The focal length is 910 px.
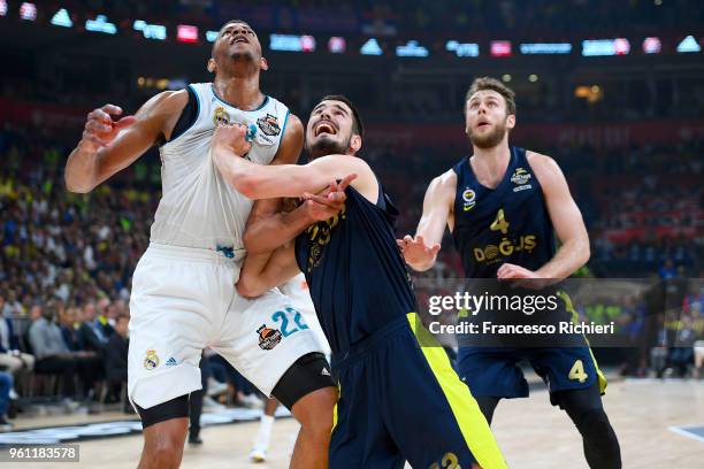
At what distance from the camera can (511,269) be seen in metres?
4.11

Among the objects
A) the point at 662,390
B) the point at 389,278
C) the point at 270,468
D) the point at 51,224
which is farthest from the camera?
the point at 51,224

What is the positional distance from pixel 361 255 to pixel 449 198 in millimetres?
1382

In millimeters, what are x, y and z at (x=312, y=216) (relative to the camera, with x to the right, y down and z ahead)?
(-163, -73, 3717)

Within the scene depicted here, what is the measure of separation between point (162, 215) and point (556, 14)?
3064cm

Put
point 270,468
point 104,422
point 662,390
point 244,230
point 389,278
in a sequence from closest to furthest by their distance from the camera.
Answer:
point 389,278
point 244,230
point 270,468
point 104,422
point 662,390

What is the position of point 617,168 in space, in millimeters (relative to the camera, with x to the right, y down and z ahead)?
(8711, -2173, 29734)

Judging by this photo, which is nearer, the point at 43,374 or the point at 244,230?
the point at 244,230

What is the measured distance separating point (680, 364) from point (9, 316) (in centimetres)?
1277

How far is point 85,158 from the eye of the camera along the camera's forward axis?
13.6 ft

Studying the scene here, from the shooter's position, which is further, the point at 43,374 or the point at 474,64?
the point at 474,64

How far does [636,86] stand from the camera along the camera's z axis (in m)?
33.3

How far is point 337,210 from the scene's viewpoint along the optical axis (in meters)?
3.74

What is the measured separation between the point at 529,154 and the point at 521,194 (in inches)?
10.7

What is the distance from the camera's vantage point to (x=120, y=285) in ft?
55.8

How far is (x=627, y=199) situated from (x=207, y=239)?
26329 millimetres

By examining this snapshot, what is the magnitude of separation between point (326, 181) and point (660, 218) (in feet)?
85.1

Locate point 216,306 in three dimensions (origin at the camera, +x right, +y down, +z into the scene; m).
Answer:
(-0.65, 0.34, 4.33)

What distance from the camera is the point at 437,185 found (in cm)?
502

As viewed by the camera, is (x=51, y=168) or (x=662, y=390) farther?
(x=51, y=168)

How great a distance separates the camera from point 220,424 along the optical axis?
10.7 metres

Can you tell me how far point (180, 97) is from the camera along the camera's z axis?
4.42 metres

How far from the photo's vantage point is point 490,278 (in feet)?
16.1
